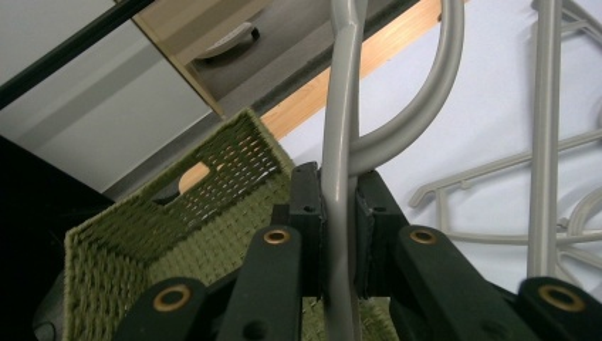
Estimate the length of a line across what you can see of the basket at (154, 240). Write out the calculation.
Physical span ~ 25.7 cm
Opposite edges: (65, 310), (287, 156)
Apparent span = sqrt((287 - 65)**2 + (310 - 156)**2) = 270 px
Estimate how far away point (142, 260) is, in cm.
42.1
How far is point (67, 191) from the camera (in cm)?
112.3
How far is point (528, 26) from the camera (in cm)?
41.3
